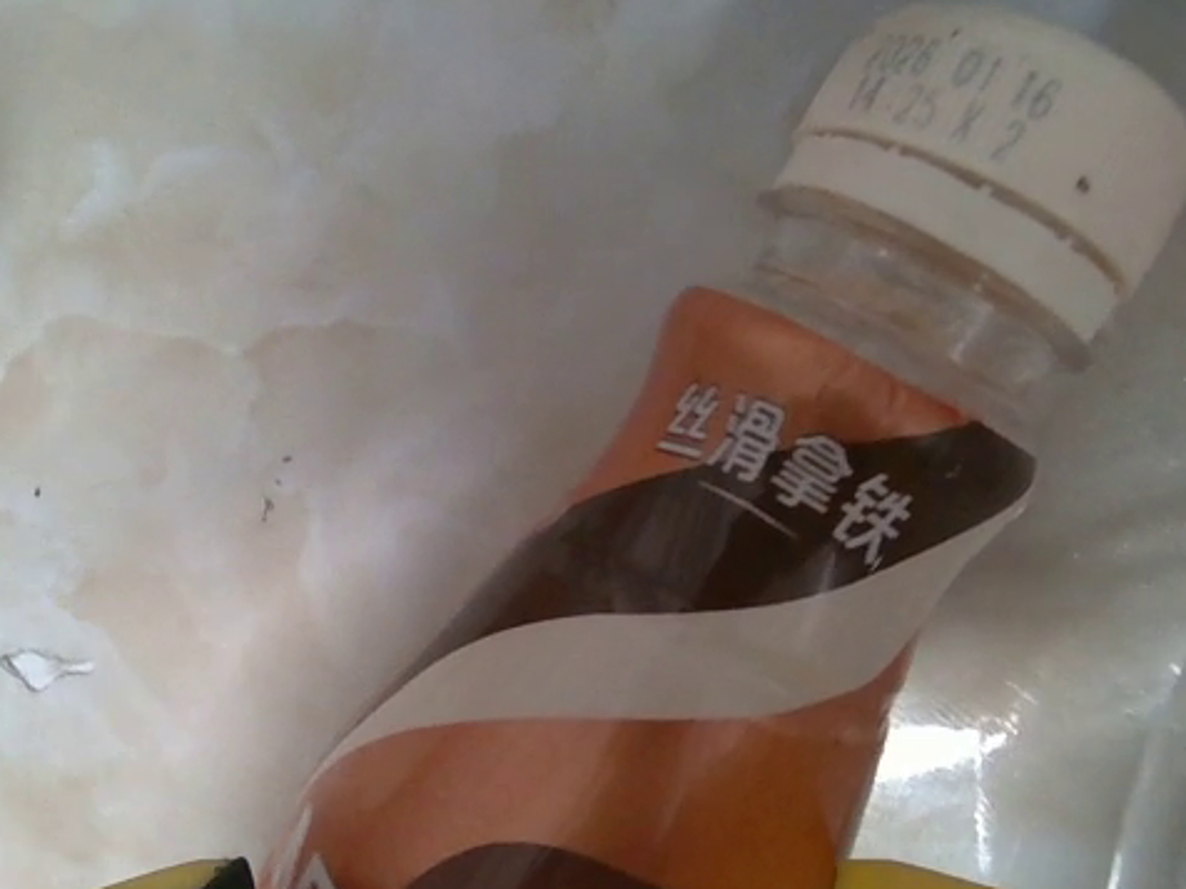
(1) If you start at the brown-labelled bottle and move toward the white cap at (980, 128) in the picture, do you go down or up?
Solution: up
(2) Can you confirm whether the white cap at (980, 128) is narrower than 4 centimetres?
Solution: Yes.
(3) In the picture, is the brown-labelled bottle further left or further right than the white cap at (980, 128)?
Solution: left
